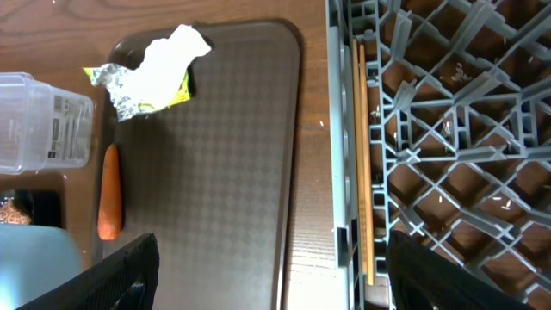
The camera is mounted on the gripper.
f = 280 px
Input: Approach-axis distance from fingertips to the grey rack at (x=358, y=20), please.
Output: 258 millimeters
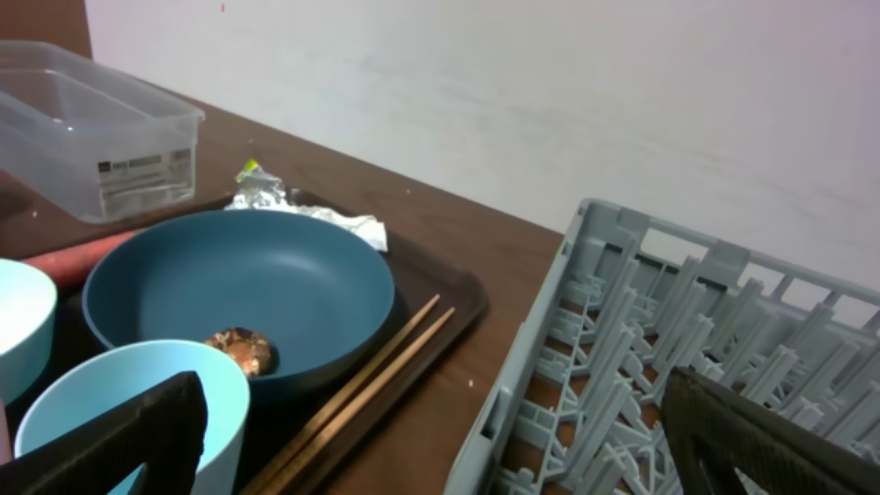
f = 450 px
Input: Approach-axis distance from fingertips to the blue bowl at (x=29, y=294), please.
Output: 162 millimeters
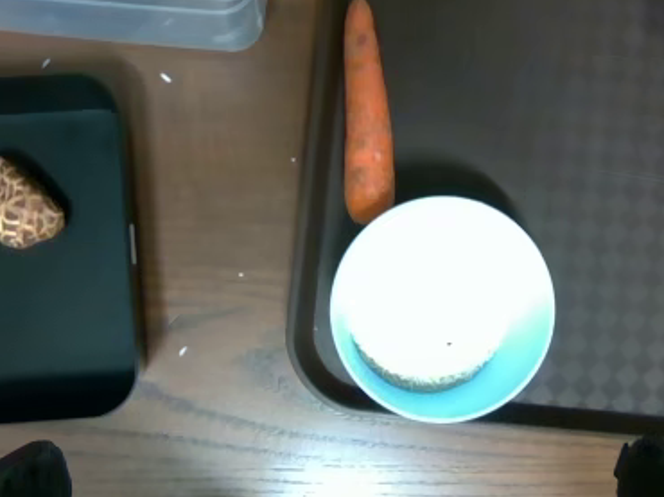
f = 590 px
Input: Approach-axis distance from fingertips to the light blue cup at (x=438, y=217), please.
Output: 227 millimeters
